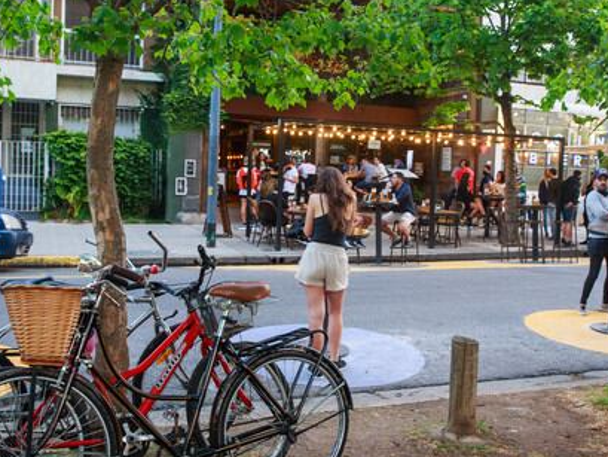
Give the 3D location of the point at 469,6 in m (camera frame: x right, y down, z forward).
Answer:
(3.77, -5.07, 16.50)

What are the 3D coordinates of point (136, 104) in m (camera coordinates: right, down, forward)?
(-4.88, -3.59, 21.17)

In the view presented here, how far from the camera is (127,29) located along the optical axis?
3772mm

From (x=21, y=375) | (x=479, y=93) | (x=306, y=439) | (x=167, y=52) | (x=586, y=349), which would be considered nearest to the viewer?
(x=21, y=375)

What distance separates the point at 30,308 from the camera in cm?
320

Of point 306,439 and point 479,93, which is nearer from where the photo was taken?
point 306,439

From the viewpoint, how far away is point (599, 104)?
5.48 metres

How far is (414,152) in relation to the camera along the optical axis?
26.1 metres

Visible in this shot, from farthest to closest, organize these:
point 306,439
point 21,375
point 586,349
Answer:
point 586,349
point 306,439
point 21,375

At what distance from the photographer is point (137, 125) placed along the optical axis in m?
21.3

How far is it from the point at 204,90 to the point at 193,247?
10.1 metres

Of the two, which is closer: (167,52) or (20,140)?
(167,52)

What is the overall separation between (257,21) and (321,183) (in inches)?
63.3

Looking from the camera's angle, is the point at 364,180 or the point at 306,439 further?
the point at 364,180

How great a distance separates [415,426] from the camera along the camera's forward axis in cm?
502

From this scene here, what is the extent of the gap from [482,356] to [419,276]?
5341 mm

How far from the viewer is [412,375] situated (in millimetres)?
6441

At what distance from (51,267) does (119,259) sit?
8815 mm

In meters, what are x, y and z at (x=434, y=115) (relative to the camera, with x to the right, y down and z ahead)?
(3.88, -3.36, 21.47)

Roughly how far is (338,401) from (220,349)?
0.76 metres

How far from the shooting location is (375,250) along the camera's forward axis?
15.7m

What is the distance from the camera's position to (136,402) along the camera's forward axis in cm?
370

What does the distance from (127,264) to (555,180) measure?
17.1m
